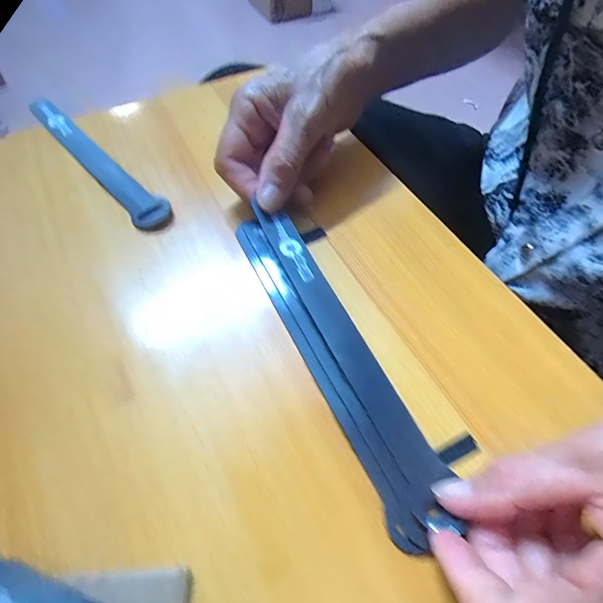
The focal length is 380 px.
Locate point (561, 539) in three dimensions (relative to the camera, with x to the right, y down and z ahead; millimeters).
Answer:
(101, 92, 149)

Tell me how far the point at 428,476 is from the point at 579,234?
6.85 inches

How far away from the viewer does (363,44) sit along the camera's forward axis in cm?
24.1

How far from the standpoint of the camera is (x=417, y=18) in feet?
0.881

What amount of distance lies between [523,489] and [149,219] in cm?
24.6

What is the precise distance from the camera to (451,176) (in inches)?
17.35

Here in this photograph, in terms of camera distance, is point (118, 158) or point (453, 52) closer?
point (453, 52)

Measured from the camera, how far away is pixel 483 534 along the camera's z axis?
14.8cm

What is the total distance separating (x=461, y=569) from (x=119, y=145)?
450 millimetres

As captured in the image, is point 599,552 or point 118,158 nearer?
point 599,552

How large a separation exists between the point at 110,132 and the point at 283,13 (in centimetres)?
148.1

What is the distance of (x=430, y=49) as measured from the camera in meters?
0.292

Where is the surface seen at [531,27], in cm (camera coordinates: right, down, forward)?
(13.6, -16.2, 22.7)

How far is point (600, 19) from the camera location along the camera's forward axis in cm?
18.5

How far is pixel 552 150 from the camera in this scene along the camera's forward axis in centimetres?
23.9

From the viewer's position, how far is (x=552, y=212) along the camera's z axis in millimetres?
249

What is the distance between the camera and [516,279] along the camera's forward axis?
0.275 metres

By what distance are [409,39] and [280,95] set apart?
112mm

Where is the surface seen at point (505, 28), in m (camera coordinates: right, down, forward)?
(0.170, -0.227, 0.320)

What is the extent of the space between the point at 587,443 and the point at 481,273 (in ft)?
0.402

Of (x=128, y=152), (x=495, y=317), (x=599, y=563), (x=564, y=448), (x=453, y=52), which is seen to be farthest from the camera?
(x=128, y=152)

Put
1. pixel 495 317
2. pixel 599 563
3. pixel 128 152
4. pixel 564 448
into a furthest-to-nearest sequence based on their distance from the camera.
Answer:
pixel 128 152 → pixel 495 317 → pixel 564 448 → pixel 599 563

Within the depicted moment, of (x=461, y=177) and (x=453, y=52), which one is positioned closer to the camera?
(x=453, y=52)
